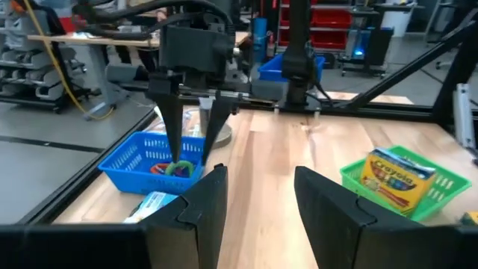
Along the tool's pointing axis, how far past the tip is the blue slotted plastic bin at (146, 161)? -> Approximately 0.32 m
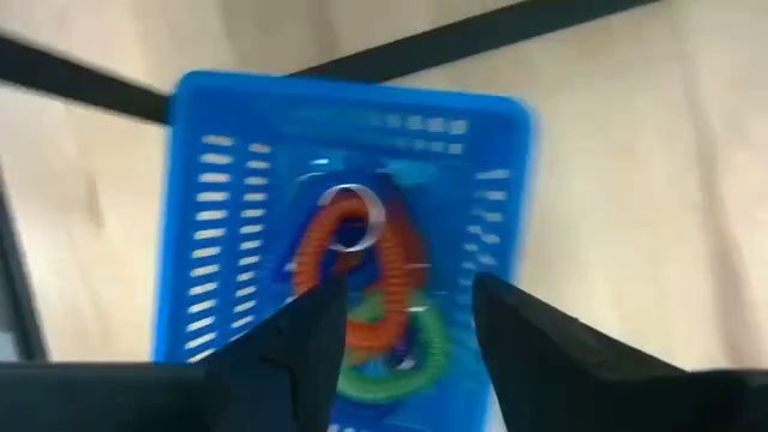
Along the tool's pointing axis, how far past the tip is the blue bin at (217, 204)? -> Approximately 0.04 m
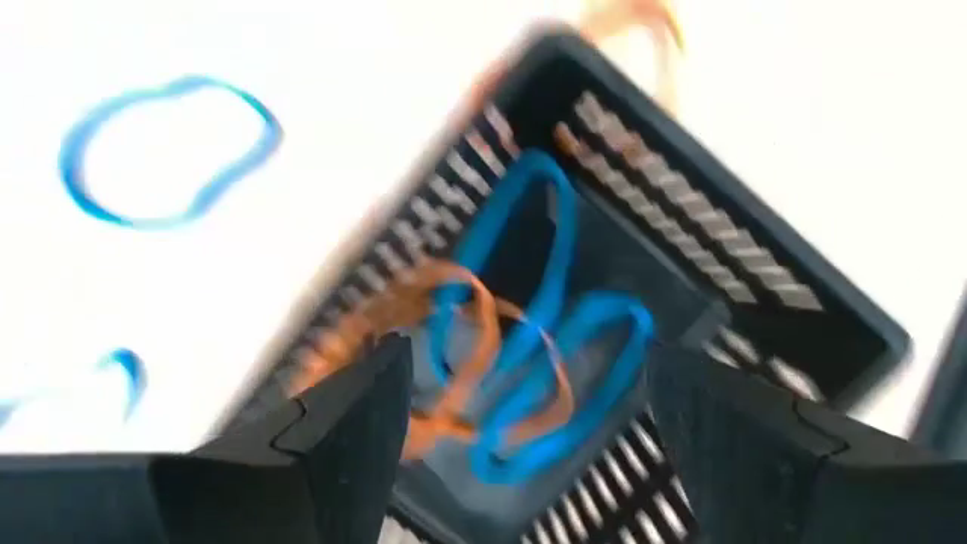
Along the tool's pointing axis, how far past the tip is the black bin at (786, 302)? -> Approximately 0.02 m
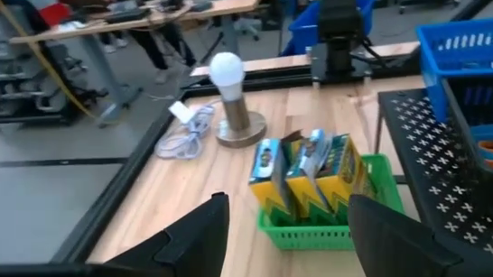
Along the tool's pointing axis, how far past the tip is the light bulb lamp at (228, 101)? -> Approximately 0.41 m
